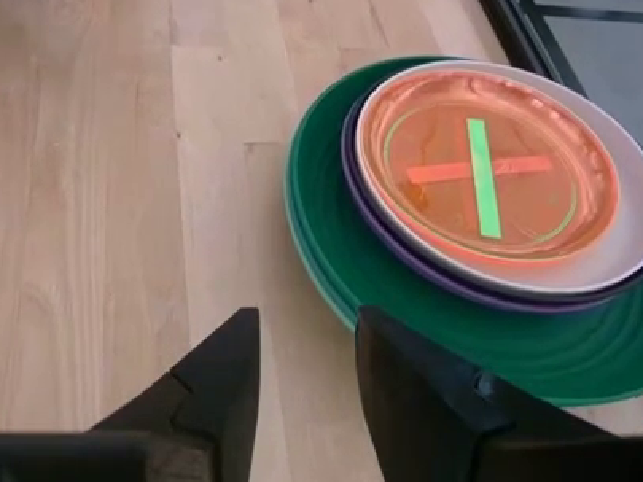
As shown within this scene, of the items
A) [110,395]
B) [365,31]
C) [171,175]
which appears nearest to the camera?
[110,395]

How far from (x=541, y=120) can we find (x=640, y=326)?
145 mm

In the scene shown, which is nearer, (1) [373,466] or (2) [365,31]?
(1) [373,466]

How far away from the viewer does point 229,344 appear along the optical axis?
0.085 meters

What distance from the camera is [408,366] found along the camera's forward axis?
0.079 metres

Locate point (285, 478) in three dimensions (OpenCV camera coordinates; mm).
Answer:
(-19, 122, 267)

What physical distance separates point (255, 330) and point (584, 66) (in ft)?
7.804

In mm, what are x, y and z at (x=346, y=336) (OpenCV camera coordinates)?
(14, 57, 315)

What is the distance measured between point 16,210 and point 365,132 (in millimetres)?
221

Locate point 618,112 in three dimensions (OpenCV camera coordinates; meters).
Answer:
(1.072, -0.472, 2.022)

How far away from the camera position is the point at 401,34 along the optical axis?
47.7 centimetres

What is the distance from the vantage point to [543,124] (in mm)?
366

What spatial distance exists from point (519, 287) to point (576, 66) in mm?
2151

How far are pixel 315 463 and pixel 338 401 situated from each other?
0.036 m

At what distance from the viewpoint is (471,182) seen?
0.334 metres

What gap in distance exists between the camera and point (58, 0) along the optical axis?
0.394 metres

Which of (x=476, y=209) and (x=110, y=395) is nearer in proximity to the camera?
(x=110, y=395)

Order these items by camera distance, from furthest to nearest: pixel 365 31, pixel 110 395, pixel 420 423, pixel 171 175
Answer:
pixel 365 31 > pixel 171 175 > pixel 110 395 > pixel 420 423

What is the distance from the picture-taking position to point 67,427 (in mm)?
248

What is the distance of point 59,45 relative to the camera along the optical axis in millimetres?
371

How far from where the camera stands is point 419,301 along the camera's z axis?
0.286m

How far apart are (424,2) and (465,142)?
23.1 centimetres

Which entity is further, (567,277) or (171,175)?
(171,175)
